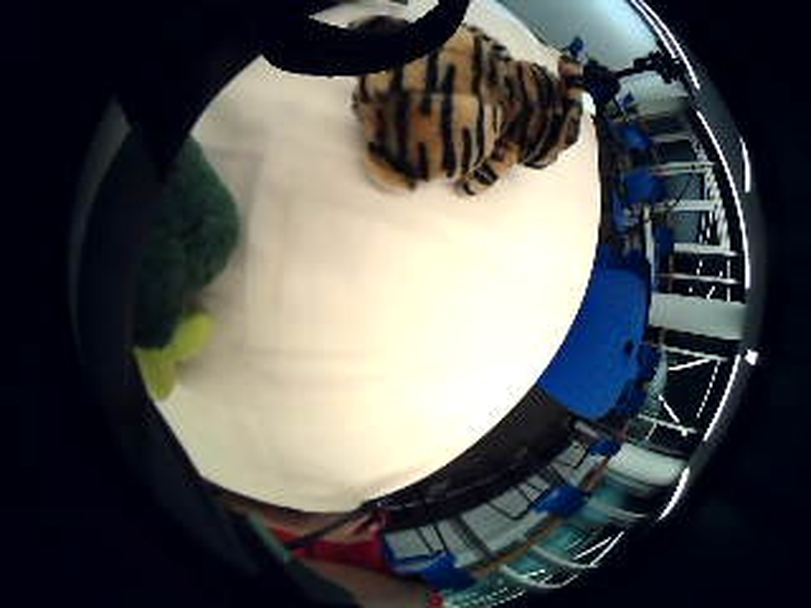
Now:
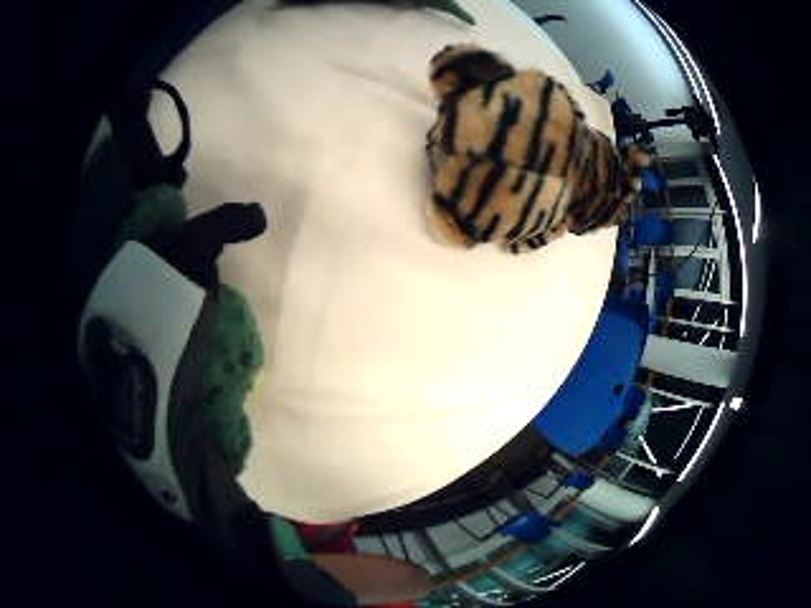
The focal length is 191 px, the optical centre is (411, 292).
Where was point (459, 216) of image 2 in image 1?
[391, 156]
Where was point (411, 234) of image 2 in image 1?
[356, 184]
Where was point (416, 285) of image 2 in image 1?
[368, 230]
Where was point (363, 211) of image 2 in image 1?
[309, 171]
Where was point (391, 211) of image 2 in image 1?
[335, 167]
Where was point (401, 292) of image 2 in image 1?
[353, 238]
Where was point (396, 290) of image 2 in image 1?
[348, 236]
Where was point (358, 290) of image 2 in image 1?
[311, 240]
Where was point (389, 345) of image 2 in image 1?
[349, 294]
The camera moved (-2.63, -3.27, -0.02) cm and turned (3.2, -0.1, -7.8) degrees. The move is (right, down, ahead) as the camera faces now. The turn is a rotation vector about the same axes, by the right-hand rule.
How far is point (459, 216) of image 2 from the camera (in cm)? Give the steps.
Match in image 1: (391, 156)
Lens distortion: too large to triangulate
Depth by eye ≈ 10.1 cm
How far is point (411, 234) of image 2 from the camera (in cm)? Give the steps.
Match in image 1: (356, 184)
Lens distortion: too large to triangulate
Depth by eye ≈ 11.7 cm
